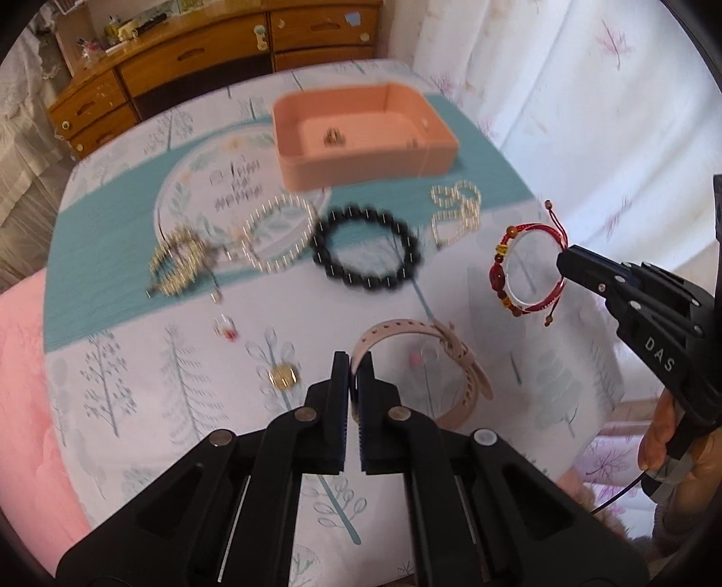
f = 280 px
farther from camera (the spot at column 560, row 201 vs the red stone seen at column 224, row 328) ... the spot at column 560, row 201
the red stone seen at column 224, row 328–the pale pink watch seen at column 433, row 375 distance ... 17.3 cm
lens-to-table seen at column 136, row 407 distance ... 17.3 cm
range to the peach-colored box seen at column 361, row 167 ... 25.0 cm
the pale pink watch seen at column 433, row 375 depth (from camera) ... 20.6 cm
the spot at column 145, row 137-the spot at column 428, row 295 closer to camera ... the spot at column 428, row 295
